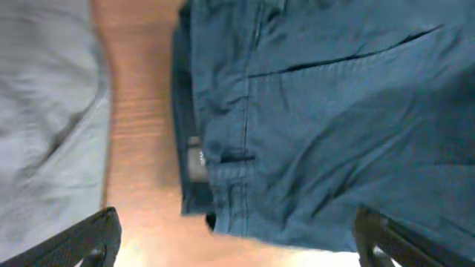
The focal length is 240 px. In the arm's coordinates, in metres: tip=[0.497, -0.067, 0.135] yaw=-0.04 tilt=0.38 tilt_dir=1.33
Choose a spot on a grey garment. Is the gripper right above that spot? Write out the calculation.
Grey garment: pixel (44, 97)
Going straight down, the gripper lands at: (226, 158)
Offset right in the picture ≈ -0.154 m
Offset up in the picture ≈ 0.054 m
Picture right, in the arm's axes = (cos(yaw), sin(yaw)) = (cos(-0.04), sin(-0.04)) = (0.999, -0.040)
Picture up, in the arm's axes = (-sin(yaw), cos(yaw)) = (0.040, 0.999)
Move = offset right × picture right + offset up × picture up = -0.154 × (0.999, -0.040) + 0.054 × (0.040, 0.999) = (-0.152, 0.060) m
Target = tip + move = (0.497, -0.067) + (-0.152, 0.060) = (0.345, -0.007) m
Distance to move = √((-0.152)² + 0.060²) = 0.163 m
Lined up (within 0.02 m)? 0.163 ≥ 0.02, so no
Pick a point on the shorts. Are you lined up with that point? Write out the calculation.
Shorts: pixel (334, 111)
Going straight down, the gripper lands at: (226, 158)
Offset right in the picture ≈ 0.109 m
Offset up in the picture ≈ 0.045 m
Picture right, in the arm's axes = (cos(yaw), sin(yaw)) = (cos(-0.04), sin(-0.04)) = (0.999, -0.040)
Picture up, in the arm's axes = (-sin(yaw), cos(yaw)) = (0.040, 0.999)
Move = offset right × picture right + offset up × picture up = 0.109 × (0.999, -0.040) + 0.045 × (0.040, 0.999) = (0.111, 0.041) m
Target = tip + move = (0.497, -0.067) + (0.111, 0.041) = (0.608, -0.026) m
Distance to move = √(0.111² + 0.041²) = 0.118 m
Lined up (within 0.02 m)? 0.118 ≥ 0.02, so no
